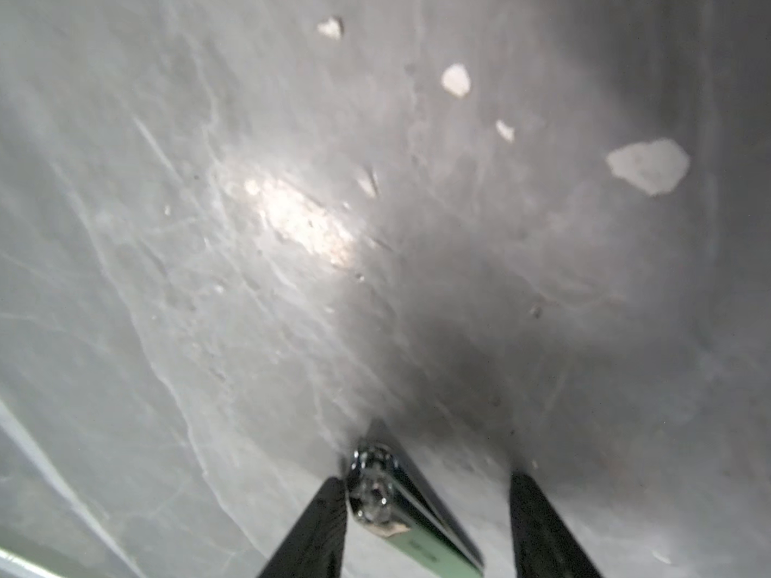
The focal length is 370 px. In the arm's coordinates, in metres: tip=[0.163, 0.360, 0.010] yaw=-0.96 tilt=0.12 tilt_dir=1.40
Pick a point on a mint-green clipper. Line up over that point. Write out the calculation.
Mint-green clipper: pixel (415, 524)
Going straight down, the gripper lands at: (410, 501)
Error right in the image ≈ 0.002 m
Error up in the image ≈ -0.002 m
Image right, in the arm's axes = (cos(yaw), sin(yaw)) = (cos(-0.96), sin(-0.96)) = (0.574, -0.819)
Image up, in the arm's axes = (-sin(yaw), cos(yaw)) = (0.819, 0.574)
Move = error right × image right + error up × image up = 0.002 × (0.574, -0.819) + (-0.002) × (0.819, 0.574) = (0.000, -0.003) m
Target = tip + move = (0.163, 0.360) + (0.000, -0.003) = (0.163, 0.357) m
Distance to move = √(0.000² + (-0.003)²) = 0.003 m
Already lined up (within 0.02 m)? 0.003 < 0.02, so yes
